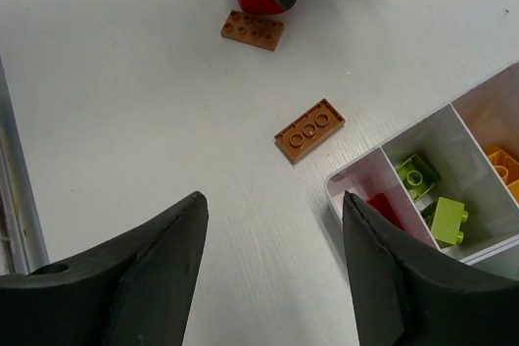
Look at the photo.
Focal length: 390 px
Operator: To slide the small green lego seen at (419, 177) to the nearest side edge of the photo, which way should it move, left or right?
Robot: right
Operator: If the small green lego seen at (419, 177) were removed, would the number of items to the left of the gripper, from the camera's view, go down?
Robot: no
